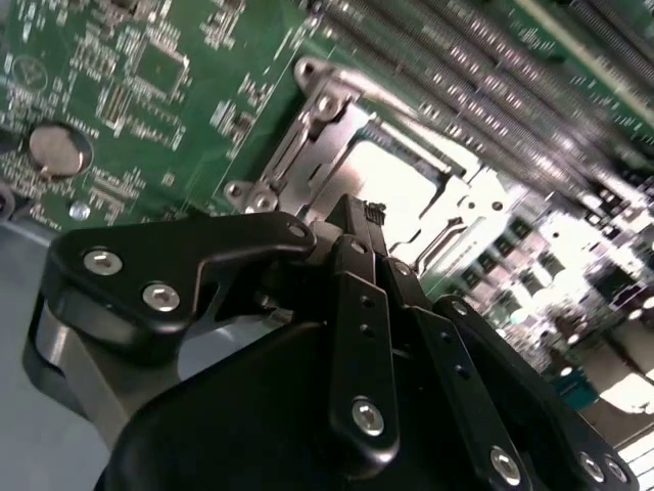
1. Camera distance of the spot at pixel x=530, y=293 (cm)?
18.4
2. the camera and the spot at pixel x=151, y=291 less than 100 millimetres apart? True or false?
True.
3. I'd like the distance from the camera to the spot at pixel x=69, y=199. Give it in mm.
173
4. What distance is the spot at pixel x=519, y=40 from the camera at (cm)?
13.7
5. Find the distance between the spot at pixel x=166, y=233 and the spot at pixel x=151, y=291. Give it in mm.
19
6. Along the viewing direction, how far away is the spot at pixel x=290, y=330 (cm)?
8.5
